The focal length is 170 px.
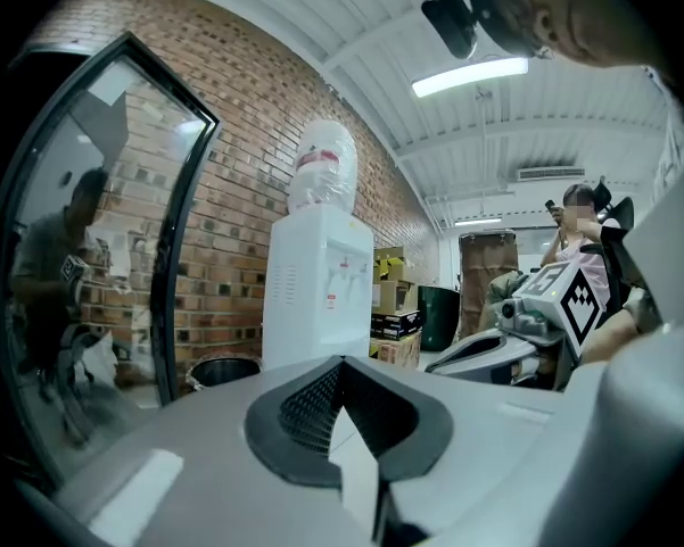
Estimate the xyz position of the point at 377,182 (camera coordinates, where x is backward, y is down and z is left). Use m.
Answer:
(-1.750, -1.010, -0.392)

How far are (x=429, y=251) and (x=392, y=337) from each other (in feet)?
11.077

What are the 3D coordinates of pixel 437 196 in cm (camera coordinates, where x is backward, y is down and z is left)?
(-360.8, -185.6, -229.5)

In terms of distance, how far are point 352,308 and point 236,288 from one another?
477 mm

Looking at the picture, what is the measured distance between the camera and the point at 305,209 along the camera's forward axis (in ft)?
1.619

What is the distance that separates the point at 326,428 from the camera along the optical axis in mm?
83

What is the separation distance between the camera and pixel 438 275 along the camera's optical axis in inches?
176.25

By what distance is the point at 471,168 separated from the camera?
2.739 m

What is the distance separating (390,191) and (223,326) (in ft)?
7.351

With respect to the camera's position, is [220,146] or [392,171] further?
[392,171]

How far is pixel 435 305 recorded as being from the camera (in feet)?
5.000

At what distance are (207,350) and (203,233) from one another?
17.71 inches

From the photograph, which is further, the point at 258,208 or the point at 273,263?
the point at 258,208

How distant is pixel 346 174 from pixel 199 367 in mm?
884

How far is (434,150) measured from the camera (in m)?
2.291

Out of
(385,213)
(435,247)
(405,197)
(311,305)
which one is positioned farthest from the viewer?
(435,247)

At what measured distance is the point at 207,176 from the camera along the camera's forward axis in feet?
1.741

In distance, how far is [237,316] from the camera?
634mm

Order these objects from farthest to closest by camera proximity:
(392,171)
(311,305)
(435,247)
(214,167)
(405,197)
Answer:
(435,247) > (405,197) > (392,171) > (214,167) > (311,305)

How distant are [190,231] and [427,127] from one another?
10.698 ft

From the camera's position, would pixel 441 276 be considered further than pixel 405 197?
Yes

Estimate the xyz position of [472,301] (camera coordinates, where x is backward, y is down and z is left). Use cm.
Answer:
(-110.1, 21.5, -98.0)

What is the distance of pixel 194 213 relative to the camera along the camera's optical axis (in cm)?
50.5
